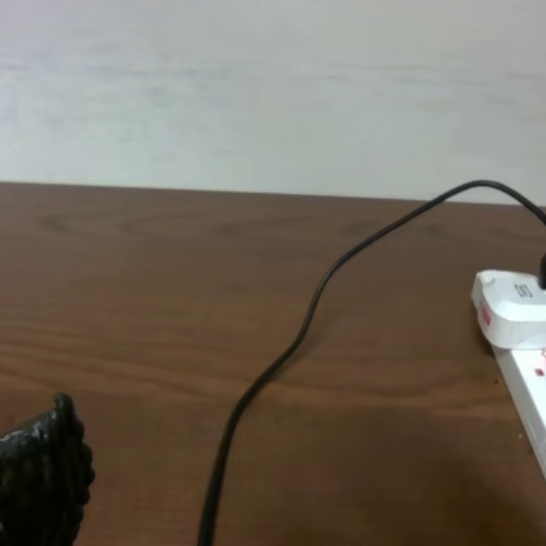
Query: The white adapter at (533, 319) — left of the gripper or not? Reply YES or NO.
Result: NO
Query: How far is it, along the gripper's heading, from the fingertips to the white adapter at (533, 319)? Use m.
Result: 0.208 m in the pointing direction.
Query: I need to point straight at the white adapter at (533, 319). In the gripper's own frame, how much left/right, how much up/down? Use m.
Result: Shift 0.137 m to the right and 0.091 m down.
